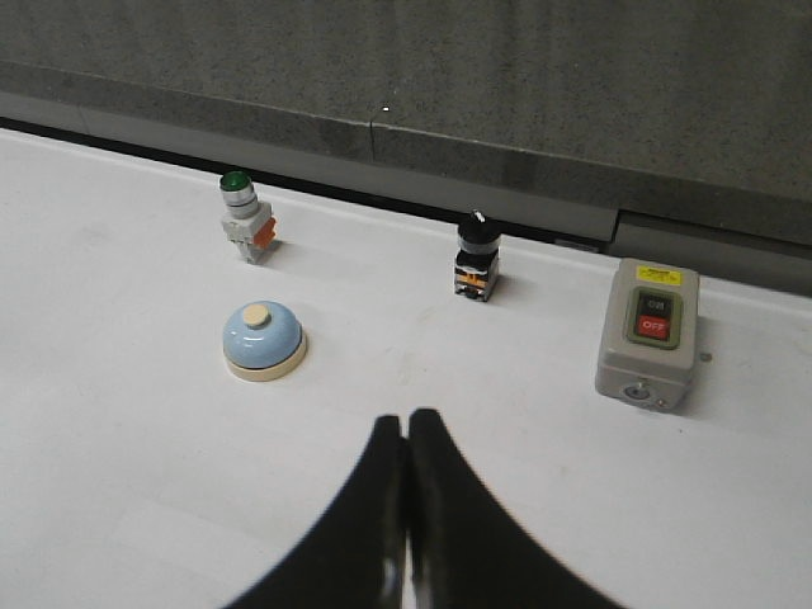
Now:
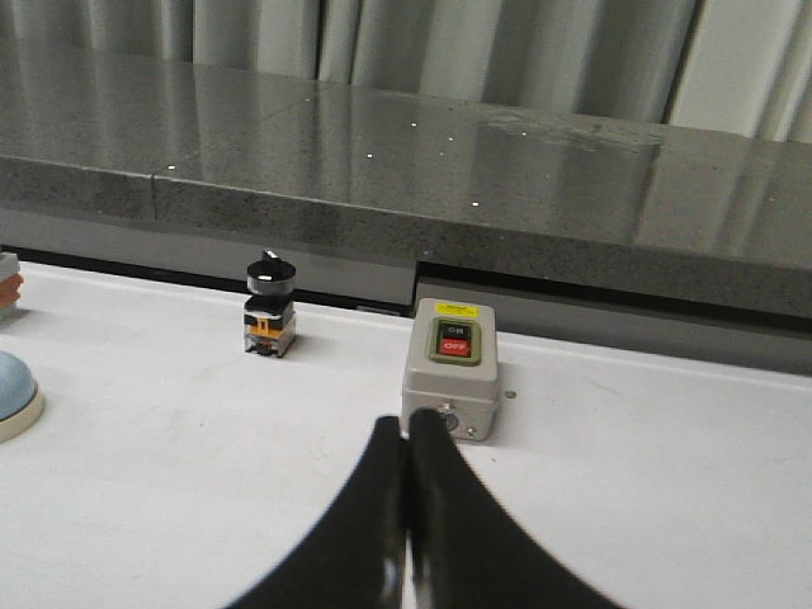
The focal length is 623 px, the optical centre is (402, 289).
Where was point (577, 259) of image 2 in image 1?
[802, 219]
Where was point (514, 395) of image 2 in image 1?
[709, 358]
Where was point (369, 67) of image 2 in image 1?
out of view
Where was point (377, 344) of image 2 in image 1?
[574, 288]
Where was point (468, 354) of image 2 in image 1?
[666, 336]
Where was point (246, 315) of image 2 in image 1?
[457, 267]
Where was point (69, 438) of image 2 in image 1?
[328, 376]
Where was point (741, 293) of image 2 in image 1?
out of view
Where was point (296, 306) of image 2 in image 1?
[497, 239]
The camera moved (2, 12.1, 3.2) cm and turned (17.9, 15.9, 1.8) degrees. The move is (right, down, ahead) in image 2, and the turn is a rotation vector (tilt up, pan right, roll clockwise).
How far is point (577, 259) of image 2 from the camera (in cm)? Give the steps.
In image 1: (802, 219)
Lens distortion: small
Corrected for the turn = (802, 219) rotated by (-17.9, -15.9, -1.8) degrees = (593, 405)
Disparity in y = 405 − 259 = 146 px
Pixels from centre = 405 − 289 = 116 px
Depth = (focal length × move down − pixels from centre × move ahead) ÷ disparity = (623 × 12.1 − 116 × 3.2) ÷ 146 = (7538.3 − 371.2) ÷ 146 = 7167.1 ÷ 146 = 49.1 cm
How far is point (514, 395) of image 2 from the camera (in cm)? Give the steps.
In image 1: (709, 358)
Lens distortion: small
Corrected for the turn = (709, 358) rotated by (-17.9, -15.9, -1.8) degrees = (535, 546)
Disparity in y = 546 − 395 = 151 px
Pixels from centre = 546 − 289 = 257 px
Depth = (focal length × move down − pixels from centre × move ahead) ÷ disparity = (623 × 12.1 − 257 × 3.2) ÷ 151 = (7538.3 − 822.4) ÷ 151 = 6715.9 ÷ 151 = 44.5 cm
